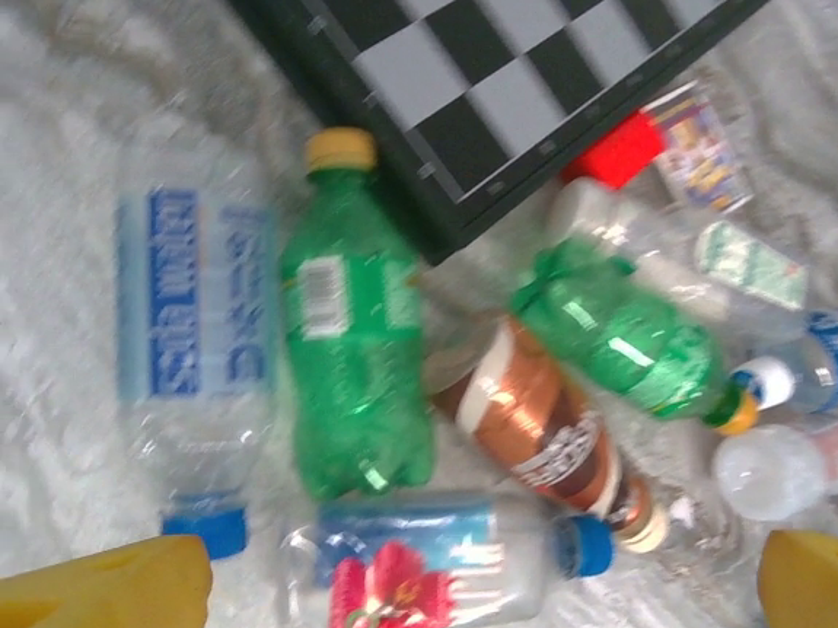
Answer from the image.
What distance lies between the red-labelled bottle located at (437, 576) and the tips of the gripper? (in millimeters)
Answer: 162
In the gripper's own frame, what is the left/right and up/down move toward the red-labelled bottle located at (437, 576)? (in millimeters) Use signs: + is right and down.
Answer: -18, 119
